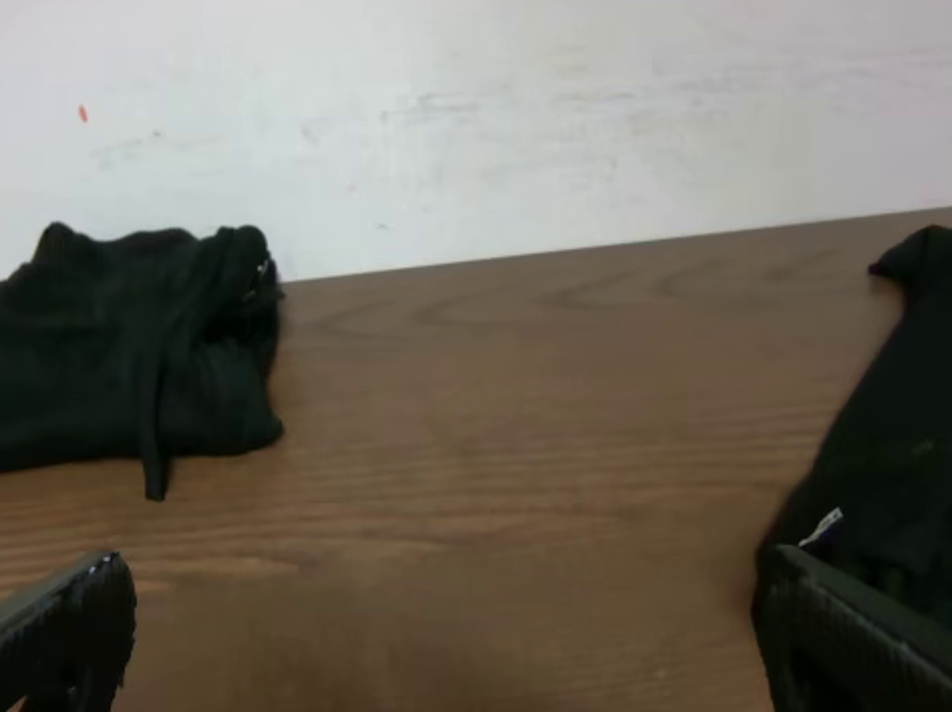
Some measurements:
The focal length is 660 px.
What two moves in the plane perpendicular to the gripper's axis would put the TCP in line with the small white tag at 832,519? Right: 19.5 centimeters; down: 14.0 centimeters
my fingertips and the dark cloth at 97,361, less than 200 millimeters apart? No
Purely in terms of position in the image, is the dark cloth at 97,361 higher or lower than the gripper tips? Higher
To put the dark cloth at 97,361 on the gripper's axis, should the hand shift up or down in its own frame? Down
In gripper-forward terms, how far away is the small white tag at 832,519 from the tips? 17.7 centimeters
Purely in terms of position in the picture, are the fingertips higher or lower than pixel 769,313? Lower
